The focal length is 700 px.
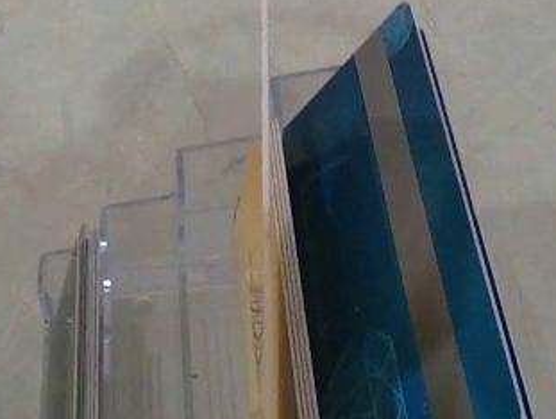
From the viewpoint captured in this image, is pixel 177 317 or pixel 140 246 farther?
pixel 177 317

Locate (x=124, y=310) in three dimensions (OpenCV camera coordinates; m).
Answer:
(-0.051, 0.034, 0.232)

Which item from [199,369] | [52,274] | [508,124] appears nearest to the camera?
[199,369]

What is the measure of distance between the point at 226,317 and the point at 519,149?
125mm

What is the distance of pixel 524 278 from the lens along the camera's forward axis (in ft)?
0.775

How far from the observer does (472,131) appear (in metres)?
0.269

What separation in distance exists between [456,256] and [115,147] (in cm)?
18.3

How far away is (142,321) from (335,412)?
0.113 metres

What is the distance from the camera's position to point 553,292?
0.233m

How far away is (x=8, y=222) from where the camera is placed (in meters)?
0.255

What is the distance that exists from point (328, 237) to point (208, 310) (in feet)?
0.315

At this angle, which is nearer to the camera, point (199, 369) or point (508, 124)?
point (199, 369)

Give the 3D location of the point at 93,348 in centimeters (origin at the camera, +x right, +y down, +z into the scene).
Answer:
(-4.6, 3.4, 17.1)

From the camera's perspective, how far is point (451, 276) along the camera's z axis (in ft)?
0.379

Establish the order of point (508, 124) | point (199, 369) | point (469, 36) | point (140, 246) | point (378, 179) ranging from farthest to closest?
point (469, 36)
point (508, 124)
point (199, 369)
point (140, 246)
point (378, 179)

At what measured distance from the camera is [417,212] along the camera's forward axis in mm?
125

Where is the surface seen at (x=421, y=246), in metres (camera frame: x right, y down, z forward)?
(0.025, 0.007, 0.123)

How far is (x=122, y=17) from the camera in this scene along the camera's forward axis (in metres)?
0.308

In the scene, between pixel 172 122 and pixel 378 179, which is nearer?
pixel 378 179

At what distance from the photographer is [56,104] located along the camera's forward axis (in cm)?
28.4

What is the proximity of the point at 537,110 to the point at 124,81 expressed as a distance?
0.535 ft

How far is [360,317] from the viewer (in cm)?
13.2

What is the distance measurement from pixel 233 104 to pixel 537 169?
117 mm
